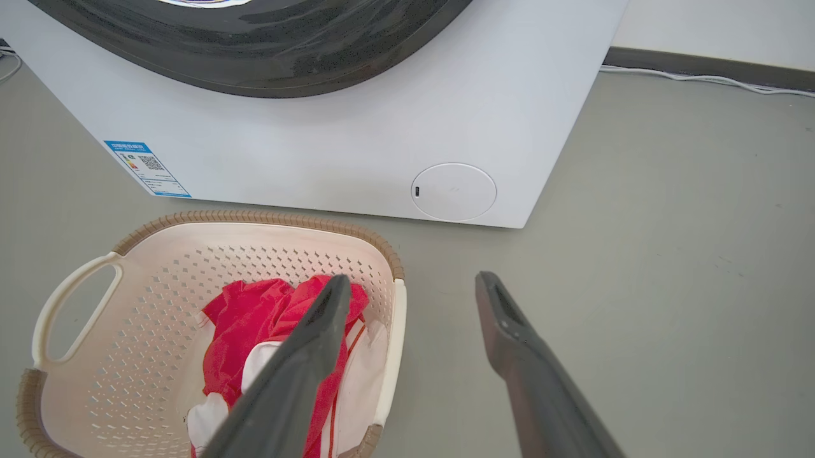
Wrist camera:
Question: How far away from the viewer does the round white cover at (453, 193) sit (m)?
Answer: Somewhere near 0.396 m.

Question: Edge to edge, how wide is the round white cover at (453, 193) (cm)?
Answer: It measures about 10.7 cm.

